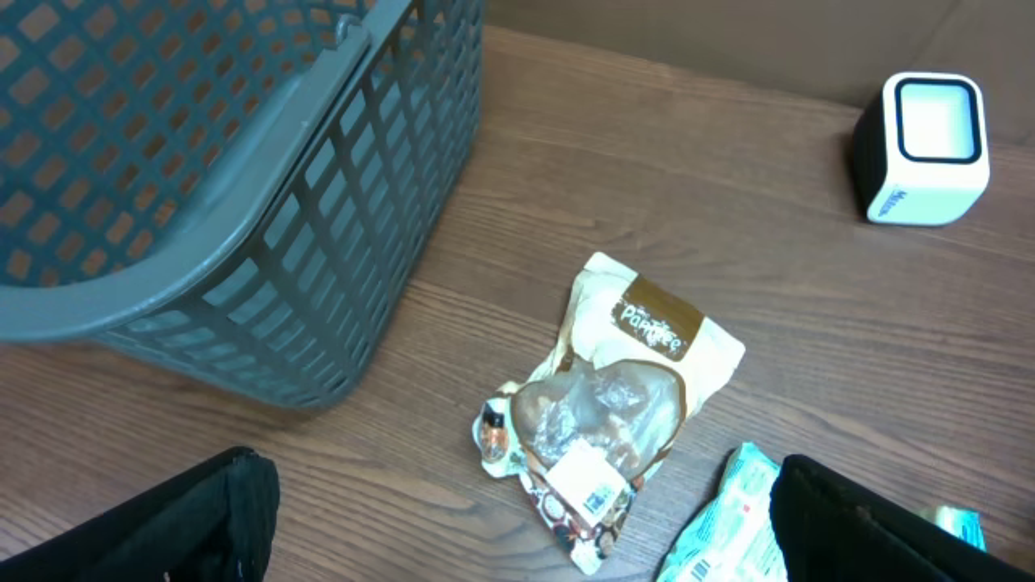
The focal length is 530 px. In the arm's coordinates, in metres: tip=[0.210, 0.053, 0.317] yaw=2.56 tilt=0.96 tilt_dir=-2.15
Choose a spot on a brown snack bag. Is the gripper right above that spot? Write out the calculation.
Brown snack bag: pixel (576, 429)
Spot straight below the gripper: (513, 556)
Offset right in the image: about 0.045 m
Offset up in the image: about 0.084 m
Image right, in the arm's axes = (cos(yaw), sin(yaw)) = (cos(2.56), sin(2.56)) = (-0.836, 0.549)
Image up, in the arm's axes = (-sin(yaw), cos(yaw)) = (-0.549, -0.836)
Move = offset right * image right + offset up * image up = 0.045 * (-0.836, 0.549) + 0.084 * (-0.549, -0.836) = (-0.084, -0.046) m
Goal = tip + move = (0.210, 0.053) + (-0.084, -0.046) = (0.126, 0.007) m
Length of the move = sqrt((-0.084)^2 + (-0.046)^2) = 0.096 m
Lined up (within 0.02 m)? 0.096 >= 0.02, so no
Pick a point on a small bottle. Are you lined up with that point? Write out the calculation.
Small bottle: pixel (494, 429)
Spot straight below the gripper: (513, 556)
Offset right in the image: about -0.016 m
Offset up in the image: about 0.084 m
Image right, in the arm's axes = (cos(yaw), sin(yaw)) = (cos(2.56), sin(2.56)) = (-0.836, 0.549)
Image up, in the arm's axes = (-sin(yaw), cos(yaw)) = (-0.549, -0.836)
Move = offset right * image right + offset up * image up = -0.016 * (-0.836, 0.549) + 0.084 * (-0.549, -0.836) = (-0.033, -0.079) m
Goal = tip + move = (0.210, 0.053) + (-0.033, -0.079) = (0.177, -0.026) m
Length of the move = sqrt((-0.033)^2 + (-0.079)^2) = 0.086 m
Lined up (within 0.02 m)? 0.086 >= 0.02, so no
